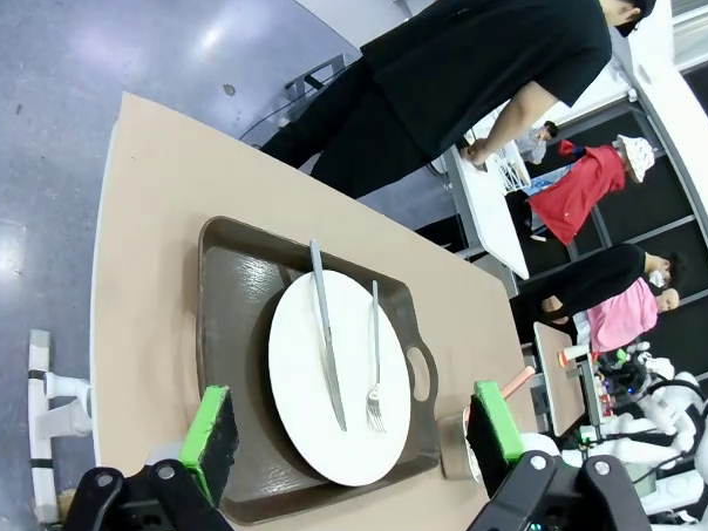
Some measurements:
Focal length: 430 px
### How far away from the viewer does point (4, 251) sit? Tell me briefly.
Approximately 90.1 centimeters.

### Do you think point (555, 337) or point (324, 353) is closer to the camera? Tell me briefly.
Point (324, 353) is the nearer one.

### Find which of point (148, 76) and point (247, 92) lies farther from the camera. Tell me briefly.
Point (247, 92) is further.

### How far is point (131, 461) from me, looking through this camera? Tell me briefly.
Roughly 26.9 centimeters from the viewpoint.

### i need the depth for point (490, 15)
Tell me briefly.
Maybe 86.5 centimeters.

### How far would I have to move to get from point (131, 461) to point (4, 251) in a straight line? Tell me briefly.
Estimated: 104.3 centimeters.

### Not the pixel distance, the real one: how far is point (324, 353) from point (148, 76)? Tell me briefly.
That's roughly 161.4 centimeters.

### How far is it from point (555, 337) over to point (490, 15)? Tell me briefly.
Around 194.2 centimeters, point to point.

